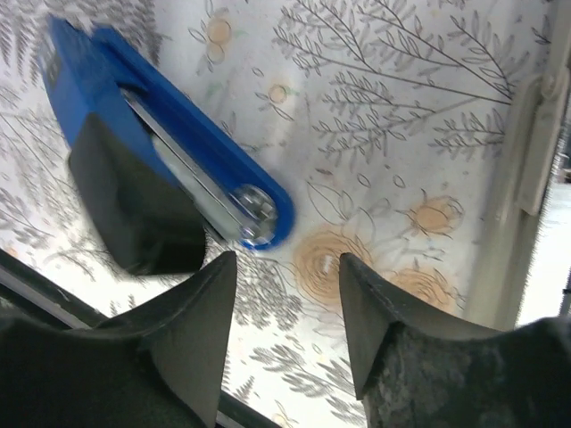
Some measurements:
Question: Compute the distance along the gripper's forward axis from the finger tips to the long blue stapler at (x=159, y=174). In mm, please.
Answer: 7

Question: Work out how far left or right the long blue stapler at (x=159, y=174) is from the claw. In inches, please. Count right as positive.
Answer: -1.7

